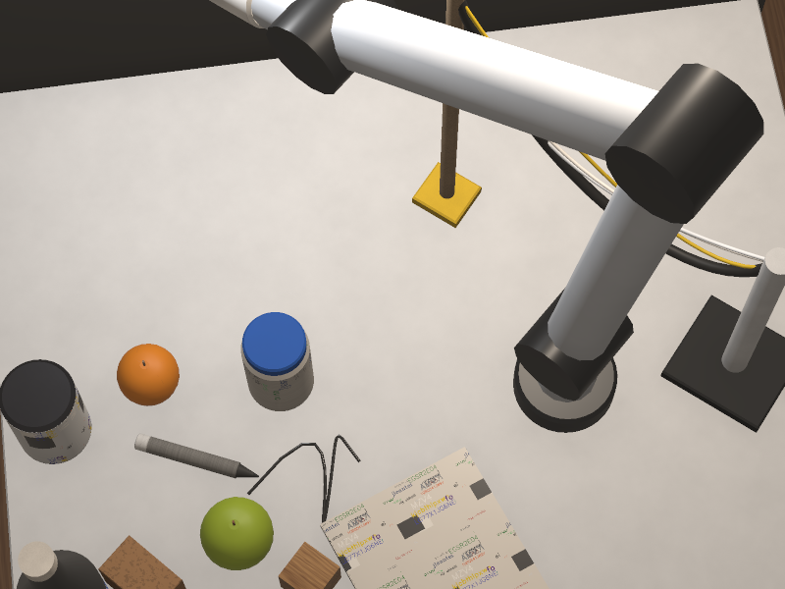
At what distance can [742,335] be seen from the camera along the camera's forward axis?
6.146 ft

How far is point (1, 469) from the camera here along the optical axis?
2742mm

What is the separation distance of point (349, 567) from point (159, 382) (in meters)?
0.263

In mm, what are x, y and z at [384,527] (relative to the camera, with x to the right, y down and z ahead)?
(-8, 229, 1908)

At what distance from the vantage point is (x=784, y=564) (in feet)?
6.240

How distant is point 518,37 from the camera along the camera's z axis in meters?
2.126

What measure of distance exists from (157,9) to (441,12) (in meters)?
0.305

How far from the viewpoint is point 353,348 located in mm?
1990

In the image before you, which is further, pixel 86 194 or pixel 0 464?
pixel 0 464

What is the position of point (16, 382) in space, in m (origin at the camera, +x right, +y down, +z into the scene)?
(-0.361, 0.084, 1.862)

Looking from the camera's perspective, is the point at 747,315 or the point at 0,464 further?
the point at 0,464

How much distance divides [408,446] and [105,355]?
0.325 metres

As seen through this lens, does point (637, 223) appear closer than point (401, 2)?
Yes

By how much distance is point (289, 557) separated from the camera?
1908mm

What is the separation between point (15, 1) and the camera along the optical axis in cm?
194.0

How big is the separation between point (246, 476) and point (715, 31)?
71.3 cm

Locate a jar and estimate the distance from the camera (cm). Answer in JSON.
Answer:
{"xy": [277, 361], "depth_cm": 186.0}

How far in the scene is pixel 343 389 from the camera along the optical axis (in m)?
1.974
